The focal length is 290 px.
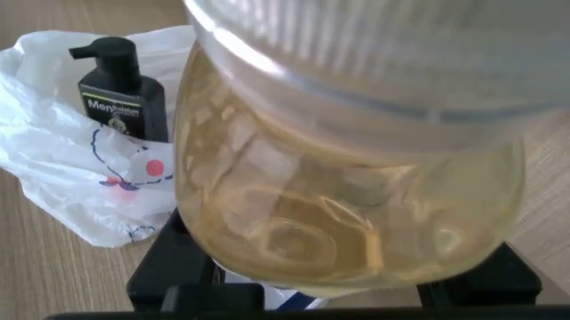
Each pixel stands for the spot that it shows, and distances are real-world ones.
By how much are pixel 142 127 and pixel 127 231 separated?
9.1 centimetres

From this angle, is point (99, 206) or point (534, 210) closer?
point (99, 206)

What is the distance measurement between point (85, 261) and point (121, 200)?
2.44 inches

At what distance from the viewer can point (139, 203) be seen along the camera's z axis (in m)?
0.228

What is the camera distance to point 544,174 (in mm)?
304

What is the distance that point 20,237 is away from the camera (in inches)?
9.24

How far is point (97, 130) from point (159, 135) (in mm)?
53

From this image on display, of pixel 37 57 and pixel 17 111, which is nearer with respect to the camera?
pixel 17 111

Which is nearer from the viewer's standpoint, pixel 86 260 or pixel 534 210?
pixel 86 260

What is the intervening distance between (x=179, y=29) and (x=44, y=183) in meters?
0.251

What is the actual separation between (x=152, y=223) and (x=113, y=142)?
0.074 meters

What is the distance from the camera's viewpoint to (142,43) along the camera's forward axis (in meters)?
0.359

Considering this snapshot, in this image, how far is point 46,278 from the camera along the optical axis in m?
0.219

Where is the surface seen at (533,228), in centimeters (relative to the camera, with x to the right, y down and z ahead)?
(27.8, 7.8, 32.0)

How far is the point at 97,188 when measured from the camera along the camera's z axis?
0.225 m

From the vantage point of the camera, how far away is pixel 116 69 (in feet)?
0.759

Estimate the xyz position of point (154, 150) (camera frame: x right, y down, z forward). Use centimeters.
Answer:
(-10.9, -0.7, 24.5)

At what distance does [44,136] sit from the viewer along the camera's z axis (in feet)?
0.745

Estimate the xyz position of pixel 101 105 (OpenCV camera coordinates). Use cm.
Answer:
(-15.7, -4.6, 24.8)

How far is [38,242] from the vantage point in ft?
0.773

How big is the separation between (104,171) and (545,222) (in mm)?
435
